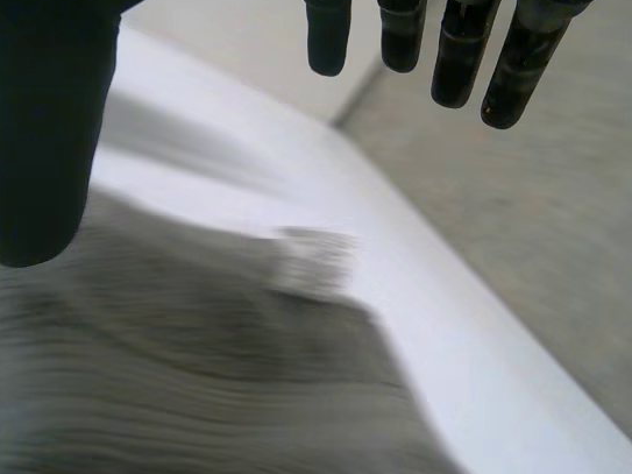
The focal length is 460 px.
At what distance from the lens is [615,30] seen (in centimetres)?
58.7

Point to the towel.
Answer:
(177, 397)

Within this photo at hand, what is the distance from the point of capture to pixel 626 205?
0.550 metres

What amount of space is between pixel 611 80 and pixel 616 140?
80mm

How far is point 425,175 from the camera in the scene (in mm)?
748

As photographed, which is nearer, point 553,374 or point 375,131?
point 553,374

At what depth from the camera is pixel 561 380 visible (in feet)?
1.756

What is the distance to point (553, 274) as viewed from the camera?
59.3cm

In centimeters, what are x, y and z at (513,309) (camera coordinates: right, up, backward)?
(26.5, -9.7, -61.7)

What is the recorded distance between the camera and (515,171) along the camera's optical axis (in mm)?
648

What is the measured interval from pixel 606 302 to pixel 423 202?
0.960 ft

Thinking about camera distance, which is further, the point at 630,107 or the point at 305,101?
the point at 305,101

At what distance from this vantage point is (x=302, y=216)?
1.724ft

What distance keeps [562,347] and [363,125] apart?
49.8cm

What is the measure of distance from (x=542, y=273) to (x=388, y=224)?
0.211 metres

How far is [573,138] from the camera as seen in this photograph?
602 mm

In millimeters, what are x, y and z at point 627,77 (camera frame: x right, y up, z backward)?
(390, 200, -569)
